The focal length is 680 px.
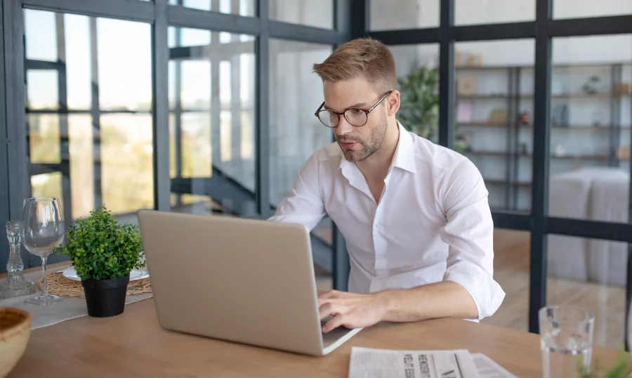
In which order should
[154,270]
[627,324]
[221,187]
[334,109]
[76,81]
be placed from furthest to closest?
[221,187] → [76,81] → [334,109] → [154,270] → [627,324]

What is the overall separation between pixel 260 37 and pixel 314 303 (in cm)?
212

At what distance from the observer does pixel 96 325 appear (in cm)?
160

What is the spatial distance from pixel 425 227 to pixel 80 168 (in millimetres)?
1312

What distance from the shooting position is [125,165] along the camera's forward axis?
273 centimetres

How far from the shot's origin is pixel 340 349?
4.67 feet

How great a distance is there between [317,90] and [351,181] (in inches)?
55.6

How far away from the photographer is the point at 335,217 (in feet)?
7.91

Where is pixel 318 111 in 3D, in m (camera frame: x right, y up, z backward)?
(0.01, 0.25, -2.18)

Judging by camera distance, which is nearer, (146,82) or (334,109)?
(334,109)

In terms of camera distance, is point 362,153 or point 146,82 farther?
point 146,82

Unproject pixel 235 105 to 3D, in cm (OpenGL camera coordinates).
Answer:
(-38, 39, -319)

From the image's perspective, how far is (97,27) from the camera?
2.57 m

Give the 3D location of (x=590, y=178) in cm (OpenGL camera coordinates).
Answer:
(127, 5, -315)

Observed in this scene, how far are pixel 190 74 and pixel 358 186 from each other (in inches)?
42.3

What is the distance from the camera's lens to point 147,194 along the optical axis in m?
2.81

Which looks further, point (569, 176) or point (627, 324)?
point (569, 176)

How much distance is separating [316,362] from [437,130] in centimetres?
237

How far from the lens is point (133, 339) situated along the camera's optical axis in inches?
59.7

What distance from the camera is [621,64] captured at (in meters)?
3.02

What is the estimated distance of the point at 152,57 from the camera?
9.10ft

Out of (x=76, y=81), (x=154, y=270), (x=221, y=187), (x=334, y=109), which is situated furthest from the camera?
(x=221, y=187)

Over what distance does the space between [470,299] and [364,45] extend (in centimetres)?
92
